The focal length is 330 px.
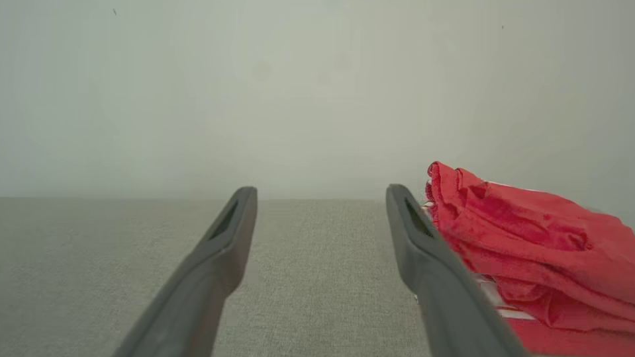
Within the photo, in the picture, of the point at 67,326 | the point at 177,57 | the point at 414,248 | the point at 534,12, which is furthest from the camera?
the point at 177,57

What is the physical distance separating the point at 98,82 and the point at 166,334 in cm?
63.2

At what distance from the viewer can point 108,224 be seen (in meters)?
0.402

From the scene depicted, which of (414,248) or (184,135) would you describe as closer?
(414,248)

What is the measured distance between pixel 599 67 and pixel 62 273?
71.6 centimetres

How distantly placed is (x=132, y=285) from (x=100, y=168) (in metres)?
0.428

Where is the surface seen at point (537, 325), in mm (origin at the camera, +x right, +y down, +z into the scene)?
(159, 107, 222)

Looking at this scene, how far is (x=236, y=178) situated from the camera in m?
0.599

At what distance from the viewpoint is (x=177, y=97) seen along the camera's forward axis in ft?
1.807

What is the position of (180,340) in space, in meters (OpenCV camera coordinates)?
(-0.026, 0.030, 0.061)

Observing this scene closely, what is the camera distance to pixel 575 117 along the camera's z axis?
47.9cm

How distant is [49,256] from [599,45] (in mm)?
738

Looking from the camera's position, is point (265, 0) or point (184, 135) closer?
point (265, 0)

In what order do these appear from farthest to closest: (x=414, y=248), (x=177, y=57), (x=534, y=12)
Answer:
(x=177, y=57), (x=534, y=12), (x=414, y=248)

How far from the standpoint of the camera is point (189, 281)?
0.073m

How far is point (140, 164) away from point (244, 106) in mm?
236

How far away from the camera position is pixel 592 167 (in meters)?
0.504

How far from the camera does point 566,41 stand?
1.449ft

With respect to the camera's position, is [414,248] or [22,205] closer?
[414,248]

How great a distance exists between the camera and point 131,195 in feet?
2.107

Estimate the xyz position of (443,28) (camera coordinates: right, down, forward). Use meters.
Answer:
(0.178, -0.213, 0.457)

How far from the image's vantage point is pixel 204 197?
0.621 m

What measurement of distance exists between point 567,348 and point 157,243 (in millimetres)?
379
